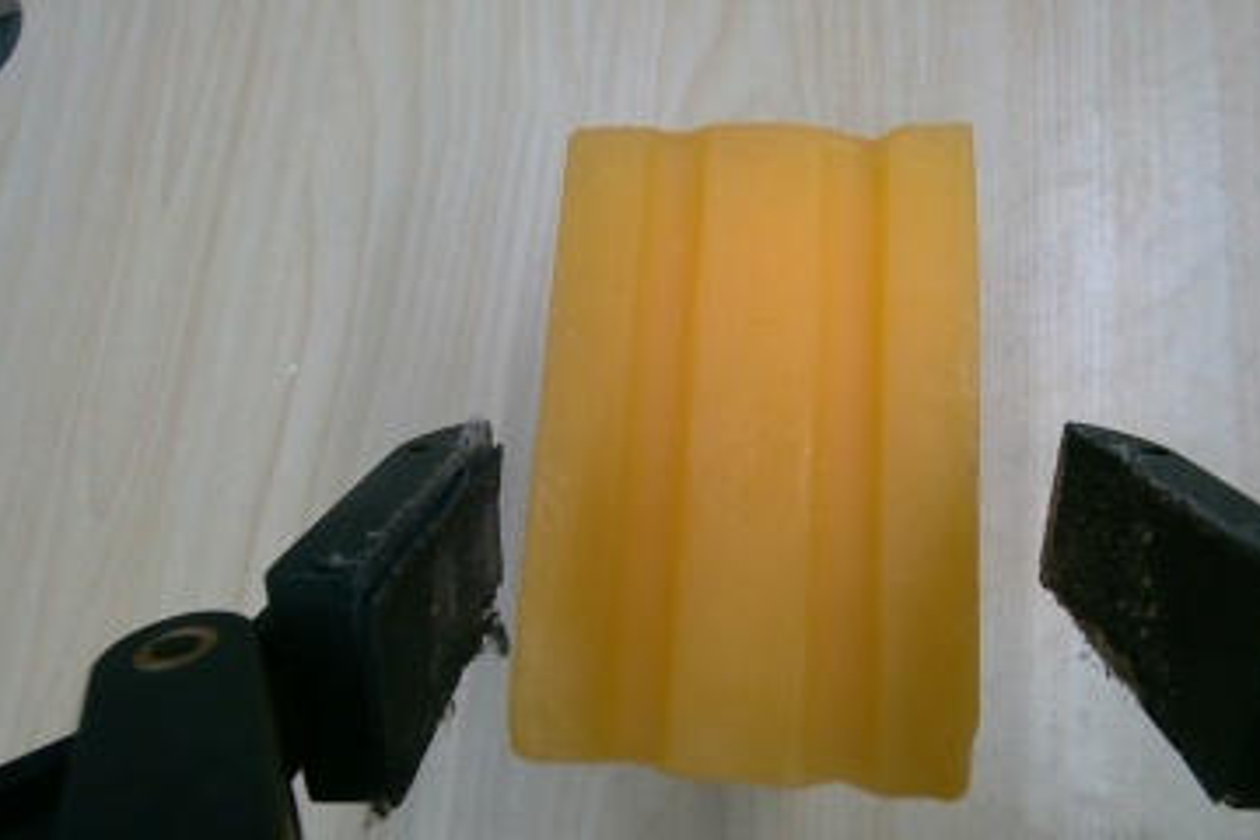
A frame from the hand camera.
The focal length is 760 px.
Give an estimate of the overall length of the yellow-orange ridged block near (750, 617).
10.4 centimeters
Could a parallel gripper set to 10 centimeters close around the yellow-orange ridged block near (750, 617)?
yes
Need depth of the yellow-orange ridged block near (750, 617) from the camera.
11.3 centimeters
